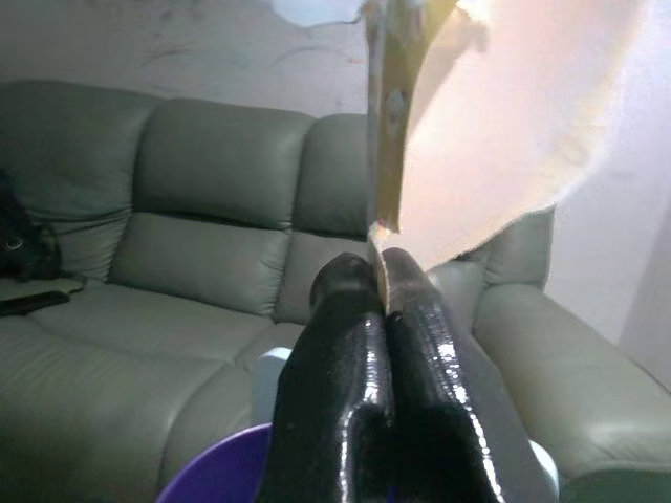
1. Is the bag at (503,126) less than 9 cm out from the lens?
no
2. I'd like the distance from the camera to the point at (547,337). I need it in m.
Close to 0.839 m.
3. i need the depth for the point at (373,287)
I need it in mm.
Somewhere near 76 mm.
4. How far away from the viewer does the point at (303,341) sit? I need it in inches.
2.6 in or so.
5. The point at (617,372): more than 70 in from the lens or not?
no
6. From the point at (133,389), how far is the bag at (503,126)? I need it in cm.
It's about 82.9 cm.
